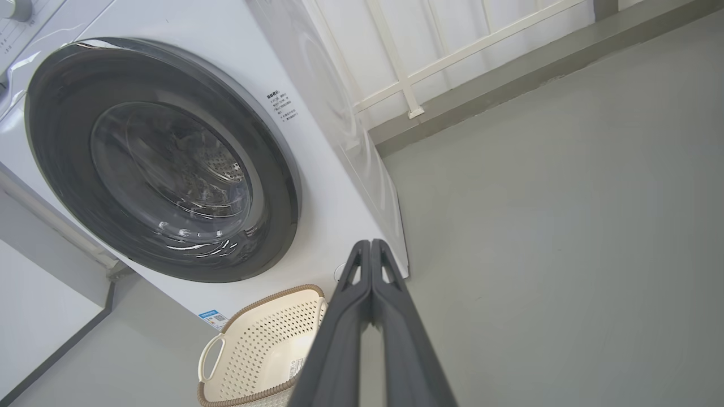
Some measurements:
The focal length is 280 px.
Operator: Is pixel (293,198) located more distant from the camera compared to pixel (422,248)?
A. No B. Yes
Robot: A
Operator: Say whether pixel (320,174) is located less than 30 centimeters from the camera that shot this.
A. Yes B. No
Robot: B
Operator: How far would I have to move to get from pixel (293,198) to pixel (202,384) in a straight line?
A. 16.2 centimeters B. 41.0 centimeters C. 10.2 centimeters D. 25.8 centimeters
Robot: B
Operator: Estimate how far from the lens pixel (190,49) is.
A. 79.1 centimeters B. 17.9 centimeters C. 37.6 centimeters D. 8.5 centimeters
Robot: C
Operator: Depth reading at pixel (202,384)?
A. 52.8 centimeters B. 82.9 centimeters
Robot: A
Operator: quick check: pixel (485,385) or pixel (660,59) closer to cam?
A. pixel (485,385) B. pixel (660,59)
Robot: A
